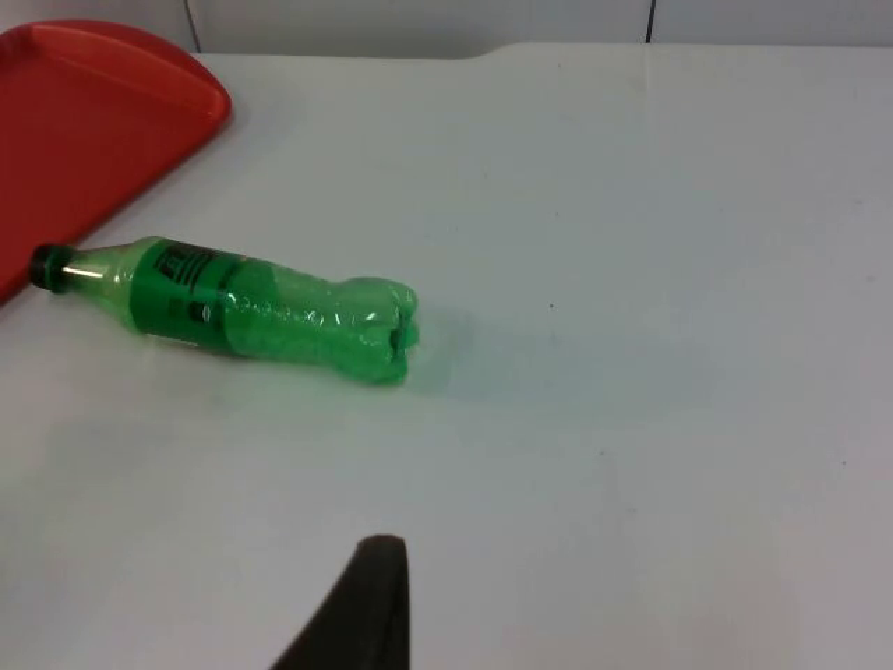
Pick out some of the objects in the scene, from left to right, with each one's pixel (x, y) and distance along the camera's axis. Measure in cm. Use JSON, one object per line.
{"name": "red plastic tray", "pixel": [92, 113], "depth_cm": 67.8}
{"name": "green plastic bottle", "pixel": [362, 328], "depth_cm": 45.9}

